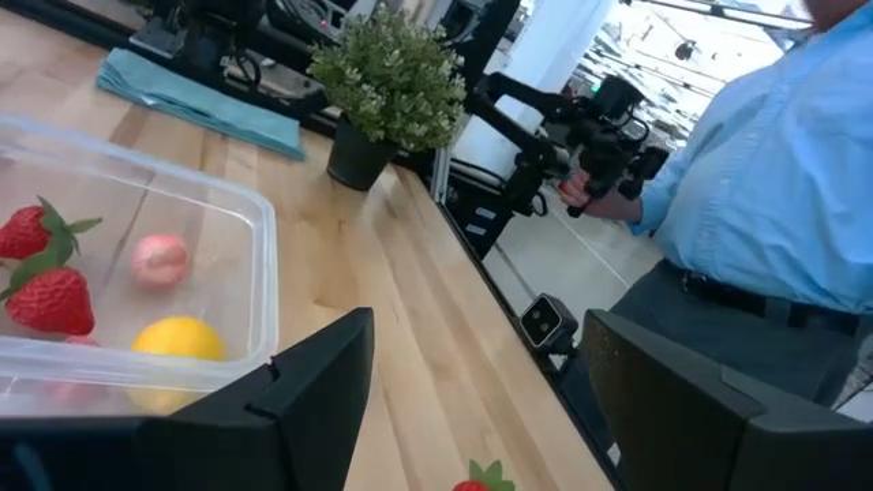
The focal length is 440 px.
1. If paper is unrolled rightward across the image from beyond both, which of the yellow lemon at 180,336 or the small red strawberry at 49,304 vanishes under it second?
the yellow lemon
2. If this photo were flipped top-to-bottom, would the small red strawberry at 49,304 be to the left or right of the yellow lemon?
left
